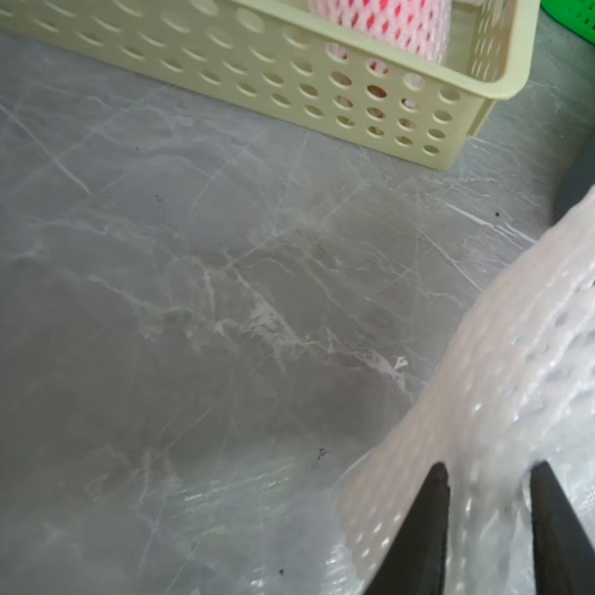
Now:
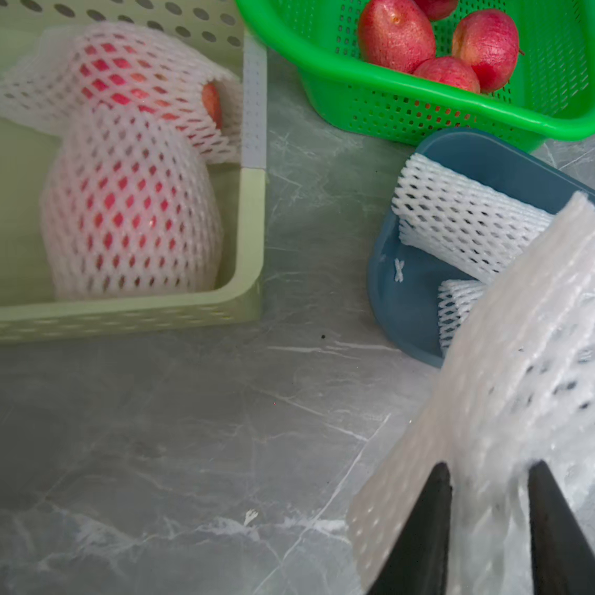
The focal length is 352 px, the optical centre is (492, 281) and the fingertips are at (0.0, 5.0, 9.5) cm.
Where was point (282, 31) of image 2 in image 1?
out of view
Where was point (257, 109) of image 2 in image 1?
out of view
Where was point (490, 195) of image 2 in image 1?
out of view
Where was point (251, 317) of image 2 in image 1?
[443, 164]
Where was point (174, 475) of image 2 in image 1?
[343, 292]
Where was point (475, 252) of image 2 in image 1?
out of view
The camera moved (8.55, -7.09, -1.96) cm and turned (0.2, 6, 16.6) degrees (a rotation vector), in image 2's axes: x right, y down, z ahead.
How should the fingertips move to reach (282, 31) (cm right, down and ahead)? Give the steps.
Match in image 1: out of view, so can't triangulate
Estimated depth ≈ 19.3 cm
Right of the camera ≈ -11.5 cm
Down from the camera ≈ -12.8 cm
From the fingertips = (right, down, depth) - fingertips = (-11.5, -12.8, 19.3) - (0.0, 5.0, 9.5) = (-11.5, -17.8, 9.8) cm
Between the fingers? no
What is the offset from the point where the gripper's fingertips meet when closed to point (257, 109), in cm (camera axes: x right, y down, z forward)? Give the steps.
Match in image 1: out of view, so can't triangulate
Estimated depth ≈ 18.7 cm
Right of the camera ≈ -12.4 cm
Down from the camera ≈ -8.5 cm
From the fingertips = (right, down, depth) - fingertips = (-12.4, -8.5, 18.7) - (0.0, 5.0, 9.5) = (-12.4, -13.5, 9.2) cm
Between the fingers? no
